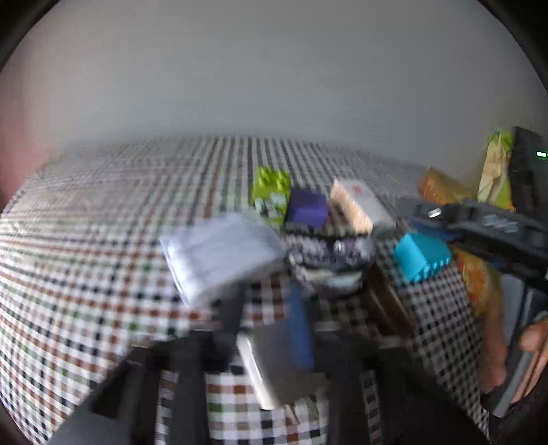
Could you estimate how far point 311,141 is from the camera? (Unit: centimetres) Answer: Approx. 37.5 centimetres
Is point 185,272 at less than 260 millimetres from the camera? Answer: Yes
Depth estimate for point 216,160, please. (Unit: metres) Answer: Approx. 0.274 metres
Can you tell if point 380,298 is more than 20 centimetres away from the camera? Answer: No
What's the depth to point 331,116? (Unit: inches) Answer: Approx. 13.5 inches
